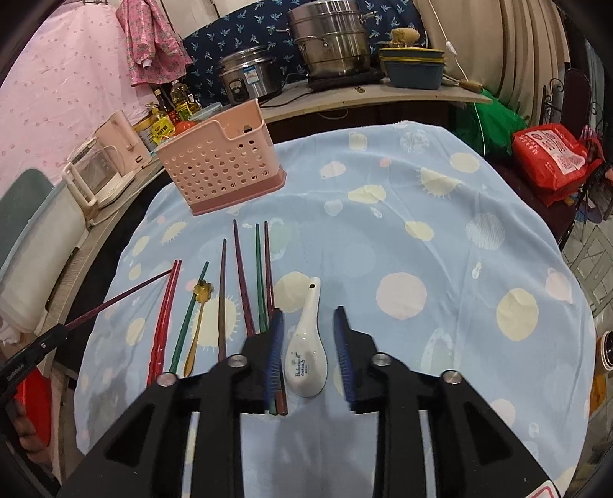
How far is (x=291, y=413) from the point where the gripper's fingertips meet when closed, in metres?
0.10

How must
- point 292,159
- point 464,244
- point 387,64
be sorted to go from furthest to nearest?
point 387,64, point 292,159, point 464,244

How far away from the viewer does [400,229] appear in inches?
9.43

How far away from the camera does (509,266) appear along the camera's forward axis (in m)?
0.17

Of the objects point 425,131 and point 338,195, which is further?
point 425,131

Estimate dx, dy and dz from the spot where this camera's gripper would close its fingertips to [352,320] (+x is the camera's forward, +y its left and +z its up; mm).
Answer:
(70, -37, -19)

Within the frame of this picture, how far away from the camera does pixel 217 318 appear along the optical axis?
241mm

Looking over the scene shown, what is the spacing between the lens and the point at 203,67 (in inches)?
34.36

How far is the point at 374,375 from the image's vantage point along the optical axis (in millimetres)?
72

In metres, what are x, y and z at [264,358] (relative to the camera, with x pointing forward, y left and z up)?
(0.083, 0.016, -0.038)

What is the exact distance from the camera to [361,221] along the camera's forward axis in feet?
0.87

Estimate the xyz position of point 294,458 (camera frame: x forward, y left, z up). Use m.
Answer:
(0.134, 0.010, -0.155)

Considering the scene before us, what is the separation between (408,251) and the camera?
0.729 ft

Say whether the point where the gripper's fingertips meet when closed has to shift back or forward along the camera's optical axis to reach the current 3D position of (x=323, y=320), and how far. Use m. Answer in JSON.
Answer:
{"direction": "forward", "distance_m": 0.079}

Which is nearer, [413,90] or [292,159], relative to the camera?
[292,159]

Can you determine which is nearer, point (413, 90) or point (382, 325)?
point (382, 325)

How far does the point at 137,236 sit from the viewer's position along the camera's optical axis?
0.43 m

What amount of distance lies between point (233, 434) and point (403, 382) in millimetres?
53

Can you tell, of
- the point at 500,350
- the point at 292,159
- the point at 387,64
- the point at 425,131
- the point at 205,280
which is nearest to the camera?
the point at 500,350

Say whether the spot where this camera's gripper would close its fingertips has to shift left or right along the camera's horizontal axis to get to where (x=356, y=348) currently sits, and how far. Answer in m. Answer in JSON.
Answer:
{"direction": "right", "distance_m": 0.017}

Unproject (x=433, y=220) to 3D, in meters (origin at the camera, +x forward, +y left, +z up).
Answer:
(0.240, -0.141, 0.042)

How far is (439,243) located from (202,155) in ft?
1.13

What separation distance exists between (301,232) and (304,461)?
243 mm

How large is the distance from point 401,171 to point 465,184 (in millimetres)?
95

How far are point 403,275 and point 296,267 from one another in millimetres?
112

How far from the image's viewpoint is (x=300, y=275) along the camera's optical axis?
0.818 feet

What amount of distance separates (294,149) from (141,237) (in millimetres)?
372
